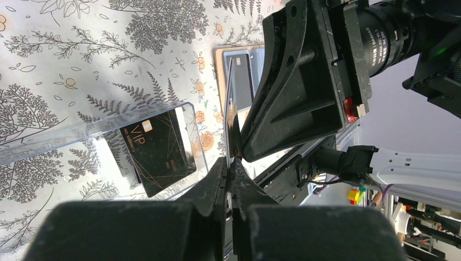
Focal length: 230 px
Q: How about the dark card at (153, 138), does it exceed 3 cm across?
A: yes
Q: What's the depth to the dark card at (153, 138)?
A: 9.7 in
